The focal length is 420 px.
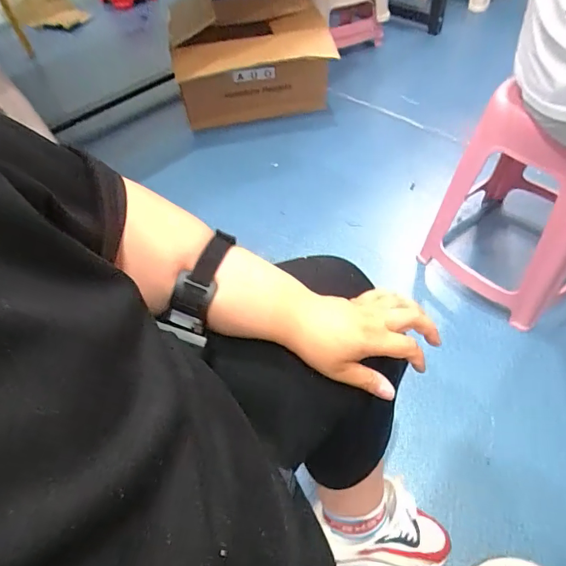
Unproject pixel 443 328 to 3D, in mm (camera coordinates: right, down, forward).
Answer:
(381, 108, 997)

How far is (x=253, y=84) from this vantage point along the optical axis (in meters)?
1.397

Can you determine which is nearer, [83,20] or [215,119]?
[215,119]

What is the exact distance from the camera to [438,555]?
2.282 ft

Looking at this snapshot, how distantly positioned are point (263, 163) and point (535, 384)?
3.234ft

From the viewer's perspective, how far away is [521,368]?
3.065 ft

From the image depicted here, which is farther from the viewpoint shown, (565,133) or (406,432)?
(406,432)

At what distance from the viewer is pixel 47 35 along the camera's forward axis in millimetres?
1995

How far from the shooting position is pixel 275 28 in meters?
1.336

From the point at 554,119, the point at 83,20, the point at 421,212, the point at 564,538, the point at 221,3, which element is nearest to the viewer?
the point at 554,119

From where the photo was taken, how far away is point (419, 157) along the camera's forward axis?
4.449 ft

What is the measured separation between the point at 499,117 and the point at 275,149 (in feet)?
2.555

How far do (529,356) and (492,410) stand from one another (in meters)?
0.170

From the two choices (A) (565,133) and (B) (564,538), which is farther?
(B) (564,538)

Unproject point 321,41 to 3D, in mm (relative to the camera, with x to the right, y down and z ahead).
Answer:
(114, -726, 1252)

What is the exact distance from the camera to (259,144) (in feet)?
4.573

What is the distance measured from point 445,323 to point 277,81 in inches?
37.38

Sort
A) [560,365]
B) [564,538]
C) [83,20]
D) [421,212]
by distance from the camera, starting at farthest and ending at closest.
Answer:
[83,20]
[421,212]
[560,365]
[564,538]

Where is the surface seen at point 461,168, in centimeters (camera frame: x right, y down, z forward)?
(37.6, -24.3, 87.9)

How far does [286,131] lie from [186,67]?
1.257 ft

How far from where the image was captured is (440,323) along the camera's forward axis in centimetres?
100.5

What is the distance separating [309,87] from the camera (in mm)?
1451

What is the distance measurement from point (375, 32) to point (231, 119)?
2.279 ft
